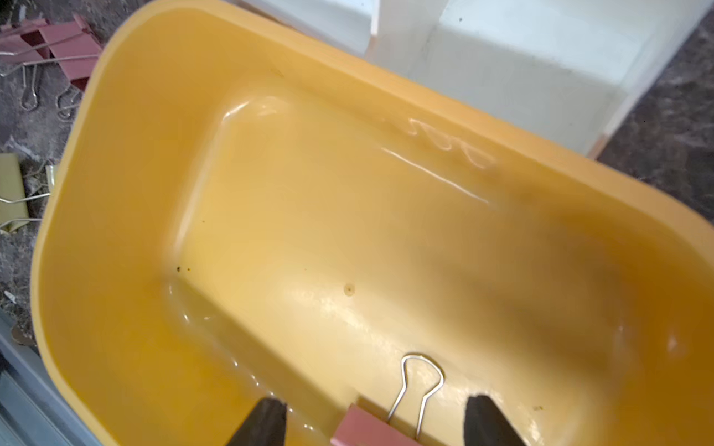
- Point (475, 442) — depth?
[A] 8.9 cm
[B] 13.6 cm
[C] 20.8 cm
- [A]
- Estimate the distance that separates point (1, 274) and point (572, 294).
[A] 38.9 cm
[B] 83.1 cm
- [A]
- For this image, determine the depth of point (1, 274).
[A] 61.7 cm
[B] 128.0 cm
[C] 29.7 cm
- [C]
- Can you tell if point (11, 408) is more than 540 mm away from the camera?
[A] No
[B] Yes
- [A]
